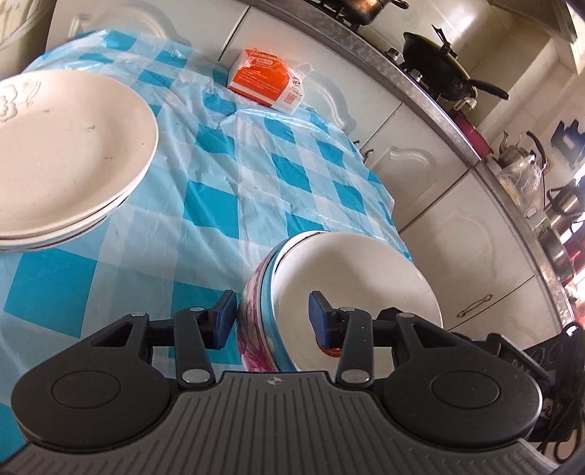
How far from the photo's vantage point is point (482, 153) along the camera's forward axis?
765mm

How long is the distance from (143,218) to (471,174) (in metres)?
0.88

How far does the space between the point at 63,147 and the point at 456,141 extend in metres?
0.81

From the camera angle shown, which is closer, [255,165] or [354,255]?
[354,255]

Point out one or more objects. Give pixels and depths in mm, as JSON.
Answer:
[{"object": "blue-and-white checked plastic tablecloth", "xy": [227, 205], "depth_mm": 237}]

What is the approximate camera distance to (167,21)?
1.067ft

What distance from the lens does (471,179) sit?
68.8 centimetres

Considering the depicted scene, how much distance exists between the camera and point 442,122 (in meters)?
0.56

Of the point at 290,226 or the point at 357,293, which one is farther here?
the point at 290,226

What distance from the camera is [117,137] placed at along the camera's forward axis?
0.16m

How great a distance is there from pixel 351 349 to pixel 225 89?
419mm

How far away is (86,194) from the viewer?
0.13m

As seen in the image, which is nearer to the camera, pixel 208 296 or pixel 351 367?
pixel 351 367

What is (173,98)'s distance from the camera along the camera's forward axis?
0.950 ft

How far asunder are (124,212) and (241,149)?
16.7 centimetres

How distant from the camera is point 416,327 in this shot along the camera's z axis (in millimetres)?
83

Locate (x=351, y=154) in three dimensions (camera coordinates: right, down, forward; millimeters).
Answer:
(134, -146, 510)

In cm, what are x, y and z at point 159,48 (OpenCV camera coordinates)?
(-20.7, -30.1, 34.1)
